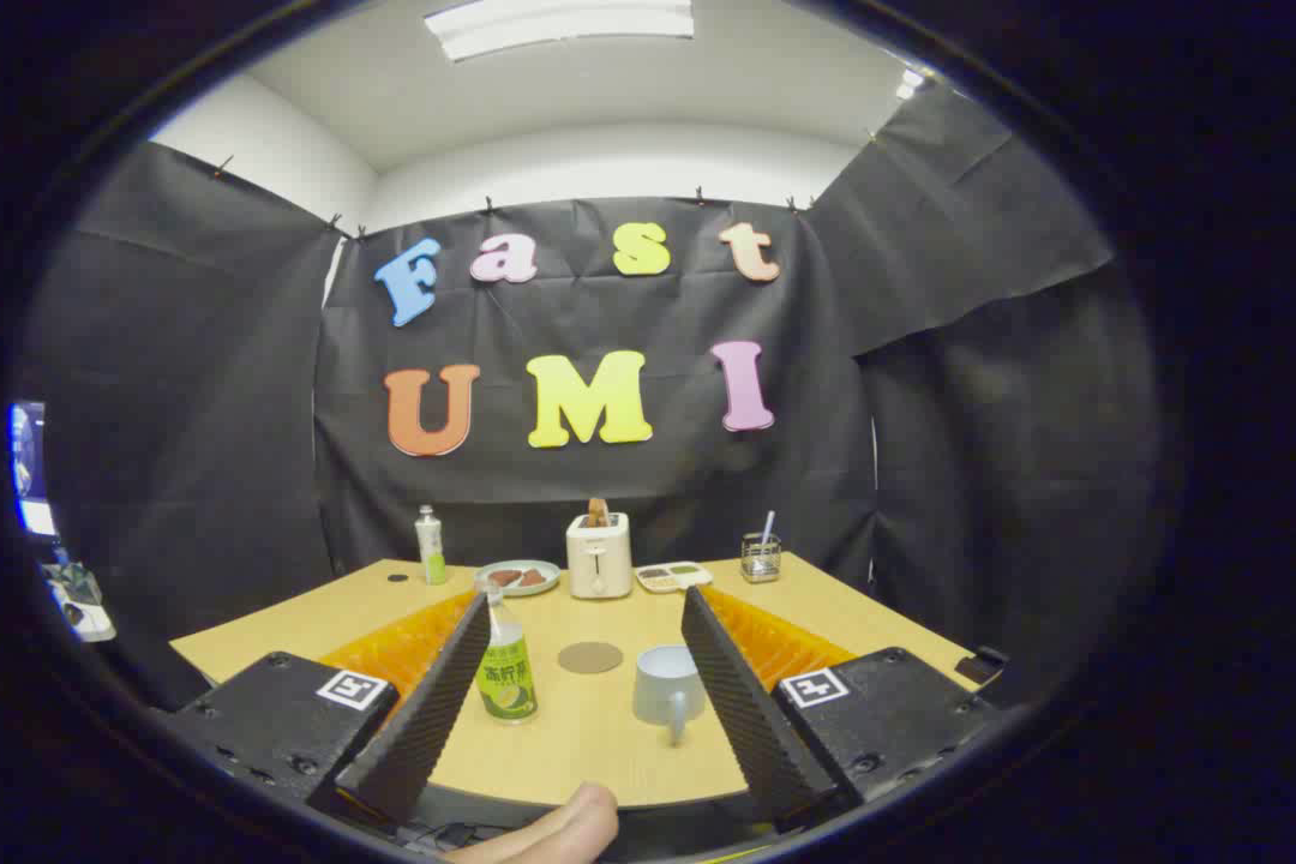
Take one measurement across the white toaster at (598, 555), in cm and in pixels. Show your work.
Actual size ≈ 11.9 cm
Edges: (568, 557), (630, 554)
Size in the image = √((630 - 568)² + (557 - 554)²) = 62 px
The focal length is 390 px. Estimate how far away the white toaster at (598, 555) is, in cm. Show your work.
Depth = focal length × actual size / size in the image = 390 × 11.9 / 62 = 74.9 cm
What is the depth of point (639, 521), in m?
1.012
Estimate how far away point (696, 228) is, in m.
1.136
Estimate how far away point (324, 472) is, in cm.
100.8
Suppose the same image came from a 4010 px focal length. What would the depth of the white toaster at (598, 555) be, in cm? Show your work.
Depth = focal length × actual size / size in the image = 4010 × 11.9 / 62 = 769.7 cm
